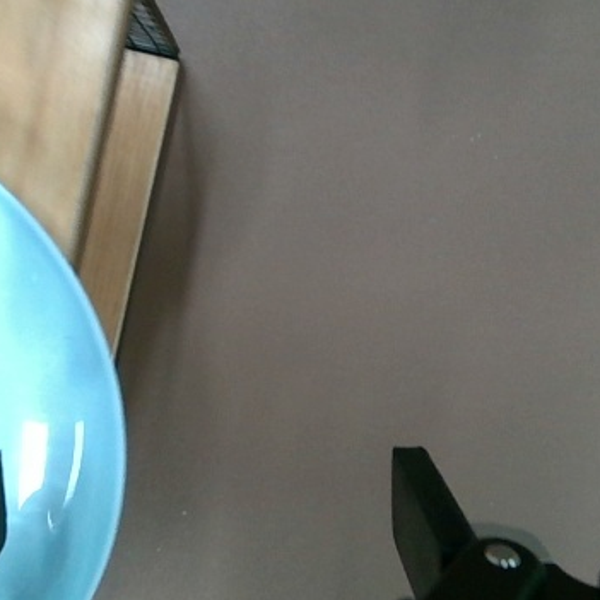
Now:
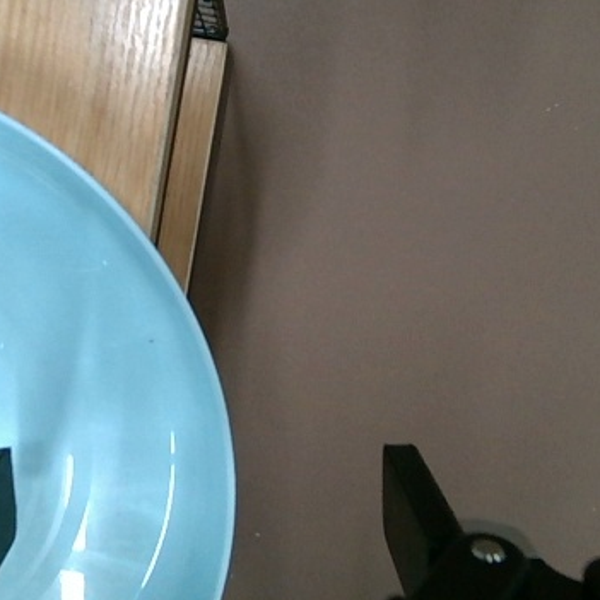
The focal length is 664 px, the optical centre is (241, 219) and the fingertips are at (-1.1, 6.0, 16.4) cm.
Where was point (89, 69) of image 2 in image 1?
[26, 101]
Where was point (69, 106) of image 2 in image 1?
[7, 132]
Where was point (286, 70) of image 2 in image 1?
[233, 88]
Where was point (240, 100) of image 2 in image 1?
[189, 113]
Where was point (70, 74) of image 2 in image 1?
[10, 104]
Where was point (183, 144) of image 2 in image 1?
[131, 153]
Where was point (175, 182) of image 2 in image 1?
[114, 191]
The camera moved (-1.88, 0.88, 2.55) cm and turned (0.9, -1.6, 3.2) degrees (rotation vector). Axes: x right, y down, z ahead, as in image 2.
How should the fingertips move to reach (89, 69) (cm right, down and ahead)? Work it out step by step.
Match in image 1: (26, 101)
Lens distortion: small
Without the rotation = (26, 101) rotated by (-0.9, 1.6, -3.2) degrees = (41, 124)
Shift in y = 124 - 69 = 55 px
Pixels from centre = 124 - 219 = -95 px
Depth = (focal length · move down - pixels from centre · move ahead) / shift = (664 · 0.88 - (-95) · 2.55) / 55 = (584.32 - (-242.25)) / 55 = 826.57 / 55 = 15.0 cm
Right of the camera = (x - centre x) · depth / focal length = (89 - 241) · 15.0 / 664 = -3.4 cm
Down from the camera = (y - centre y) · depth / focal length = (69 - 219) · 15.0 / 664 = -3.4 cm
Offset = (right, down, depth) - fingertips = (-3.4, -3.4, 15.0) - (-1.1, 6.0, 16.4) = (-2.3, -9.4, -1.4) cm
Is that point where the fingertips would close? no
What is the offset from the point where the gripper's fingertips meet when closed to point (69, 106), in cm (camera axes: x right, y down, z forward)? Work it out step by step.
Match in image 1: (7, 132)
Lens distortion: small
Without the rotation = (7, 132) rotated by (-0.9, 1.6, -3.2) degrees = (24, 156)
Shift in y = 156 - 106 = 50 px
Pixels from centre = 156 - 219 = -63 px
Depth = (focal length · move down - pixels from centre · move ahead) / shift = (664 · 0.88 - (-63) · 2.55) / 50 = (584.32 - (-160.65)) / 50 = 744.97 / 50 = 14.9 cm
Right of the camera = (x - centre x) · depth / focal length = (69 - 241) · 14.9 / 664 = -3.9 cm
Down from the camera = (y - centre y) · depth / focal length = (106 - 219) · 14.9 / 664 = -2.5 cm
Offset = (right, down, depth) - fingertips = (-3.9, -2.5, 14.9) - (-1.1, 6.0, 16.4) = (-2.8, -8.5, -1.5) cm
Is that point where the fingertips would close? no
